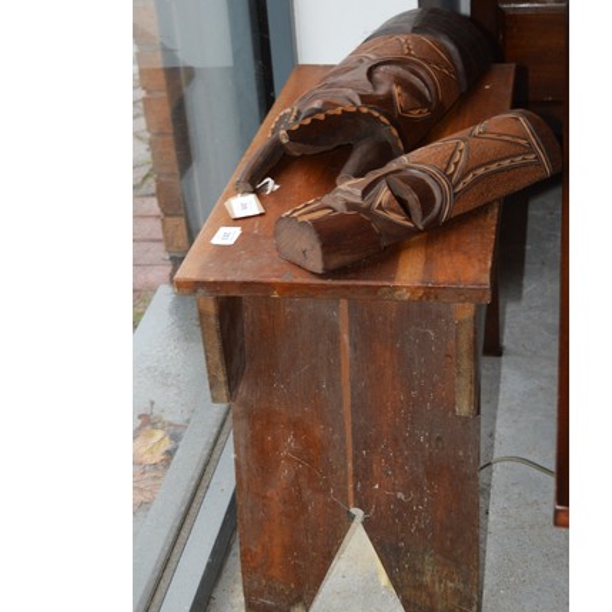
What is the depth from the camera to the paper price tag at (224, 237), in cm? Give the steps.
Opposite edges: (211, 243), (240, 227)
Real span parallel to the image plane ~ 5.1 cm
Span in pixels = sqrt((240 - 211)**2 + (243 - 227)**2) = 33 px
Focal length ~ 1120 px
Distance from the camera = focal length * real span / span in pixels = 1120 * 5.1 / 33 = 173.1 cm
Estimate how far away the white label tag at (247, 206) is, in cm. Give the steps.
Opposite edges: (225, 206), (263, 206)
Real span parallel to the image plane ~ 5.9 cm
Span in pixels = 263 - 225 = 38 px
Distance from the camera = focal length * real span / span in pixels = 1120 * 5.9 / 38 = 173.9 cm
